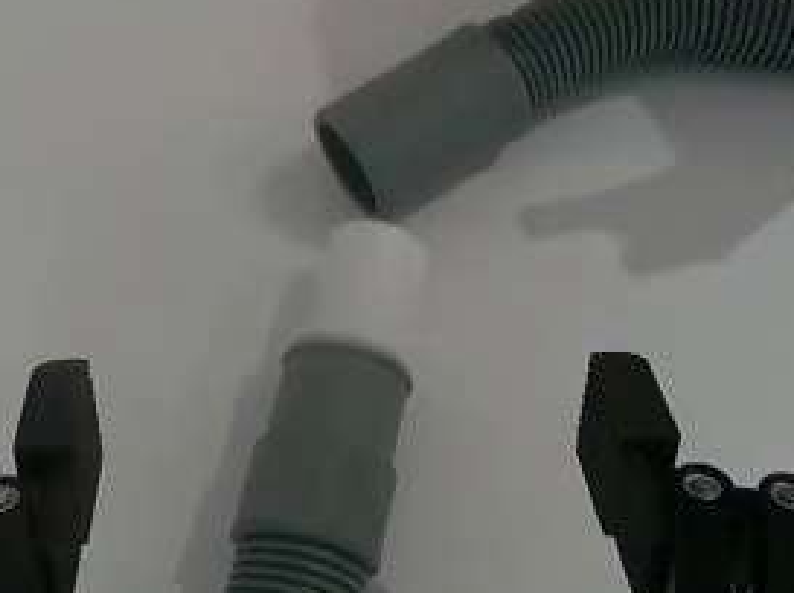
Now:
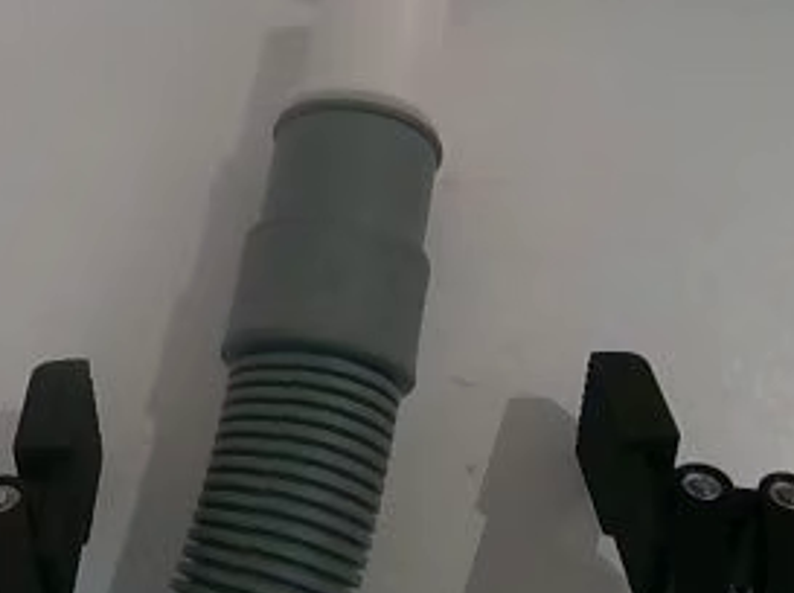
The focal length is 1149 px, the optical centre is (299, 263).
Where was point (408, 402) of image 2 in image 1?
[371, 585]
